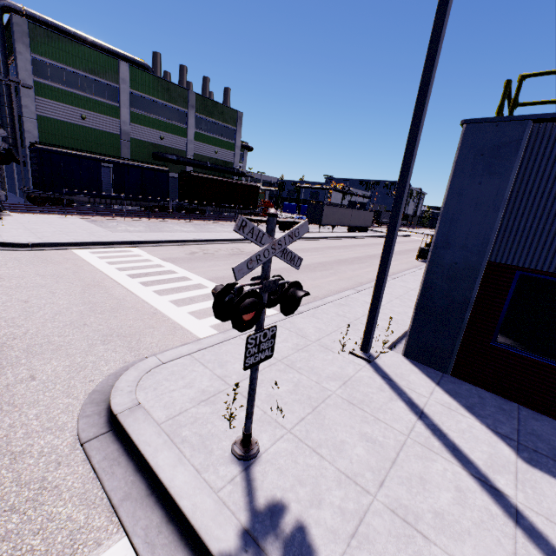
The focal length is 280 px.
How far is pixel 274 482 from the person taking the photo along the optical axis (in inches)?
125

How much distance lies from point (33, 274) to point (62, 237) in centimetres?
580

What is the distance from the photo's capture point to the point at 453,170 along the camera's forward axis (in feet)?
17.6

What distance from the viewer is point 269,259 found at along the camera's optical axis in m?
2.81

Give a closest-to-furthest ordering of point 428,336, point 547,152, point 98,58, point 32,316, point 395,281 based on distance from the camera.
point 547,152 → point 428,336 → point 32,316 → point 395,281 → point 98,58

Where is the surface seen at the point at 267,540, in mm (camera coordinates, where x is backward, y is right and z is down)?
(-2617, -102, 2474)

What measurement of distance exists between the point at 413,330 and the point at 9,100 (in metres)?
35.9

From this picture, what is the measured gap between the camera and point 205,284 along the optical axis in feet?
34.4

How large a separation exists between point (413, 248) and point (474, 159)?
2963cm

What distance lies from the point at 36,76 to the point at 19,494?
114 ft

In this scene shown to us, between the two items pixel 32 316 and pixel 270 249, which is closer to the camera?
pixel 270 249

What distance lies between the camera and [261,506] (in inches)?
114

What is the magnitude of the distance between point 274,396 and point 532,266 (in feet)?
16.7

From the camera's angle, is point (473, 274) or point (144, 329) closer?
point (473, 274)

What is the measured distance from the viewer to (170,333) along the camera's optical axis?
6.66 metres

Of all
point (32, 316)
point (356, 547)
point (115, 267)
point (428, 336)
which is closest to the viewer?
point (356, 547)

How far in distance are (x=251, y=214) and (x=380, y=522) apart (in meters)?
40.4

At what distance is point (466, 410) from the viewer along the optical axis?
4.82 metres

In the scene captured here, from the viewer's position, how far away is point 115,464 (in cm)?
334

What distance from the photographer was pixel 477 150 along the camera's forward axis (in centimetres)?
509

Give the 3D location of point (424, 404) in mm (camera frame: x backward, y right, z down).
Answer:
(-4840, 2548, 2201)

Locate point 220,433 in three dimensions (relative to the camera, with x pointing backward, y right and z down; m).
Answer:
(-3.72, -0.77, 2.09)

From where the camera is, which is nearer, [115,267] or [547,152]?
[547,152]
